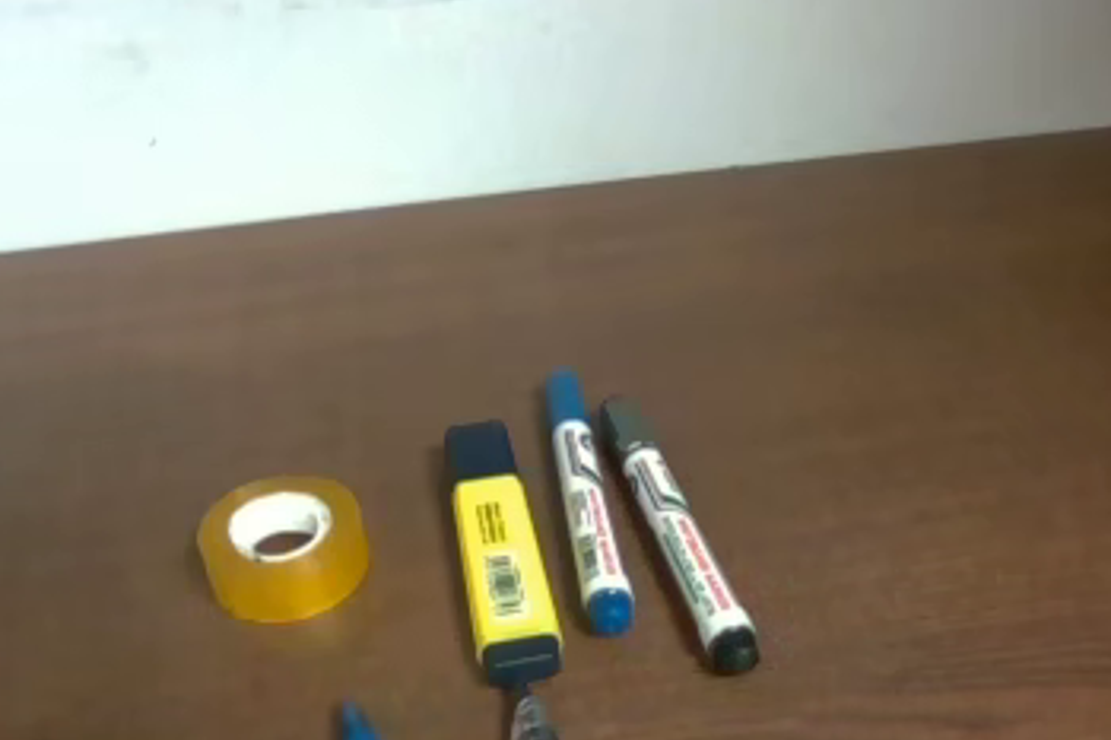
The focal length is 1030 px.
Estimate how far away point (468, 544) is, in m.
0.338
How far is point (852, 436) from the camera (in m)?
0.406
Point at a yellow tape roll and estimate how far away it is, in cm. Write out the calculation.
Pixel: (284, 551)
Endpoints: (204, 563), (363, 536)
Size in the image = √((363 − 204)² + (563 − 536)²) = 161 px
True size ≈ 5.2 cm
Depth = focal length × true size / size in the image = 1030 × 5.2 / 161 = 33.3 cm
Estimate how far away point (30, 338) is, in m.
0.491
